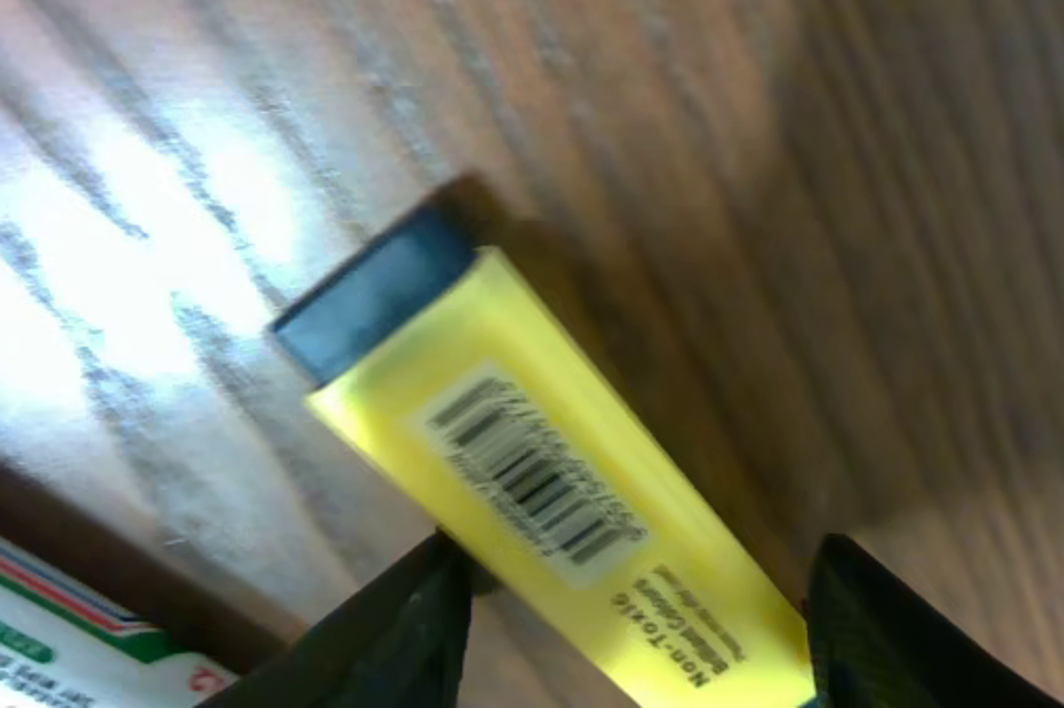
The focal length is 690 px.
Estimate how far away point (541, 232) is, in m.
0.083
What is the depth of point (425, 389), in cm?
7.3
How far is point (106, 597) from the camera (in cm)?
9.2
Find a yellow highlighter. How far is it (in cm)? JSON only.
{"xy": [465, 396], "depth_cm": 7.4}
